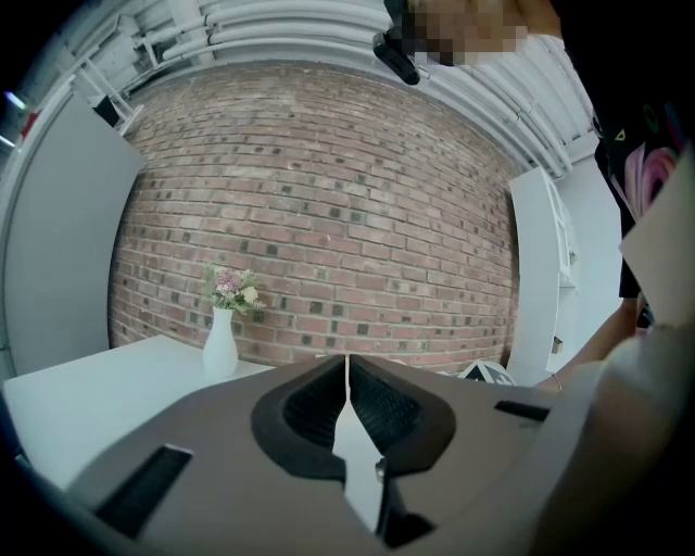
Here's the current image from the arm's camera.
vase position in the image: [220, 339]
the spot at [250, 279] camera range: 17.0in.
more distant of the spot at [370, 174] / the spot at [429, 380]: The spot at [370, 174].
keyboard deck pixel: Keyboard deck not found.
